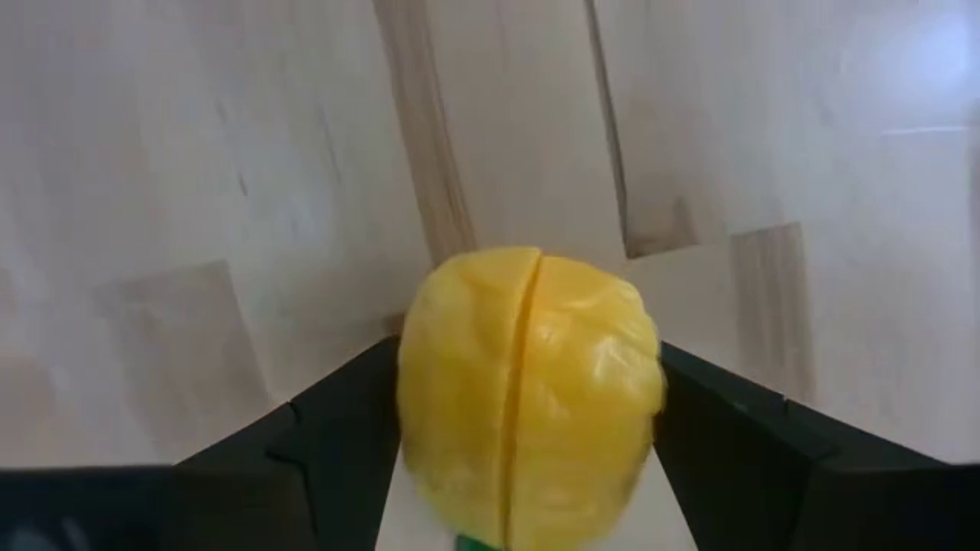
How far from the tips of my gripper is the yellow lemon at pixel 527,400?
The fingertips are 30 millimeters from the yellow lemon at pixel 527,400.
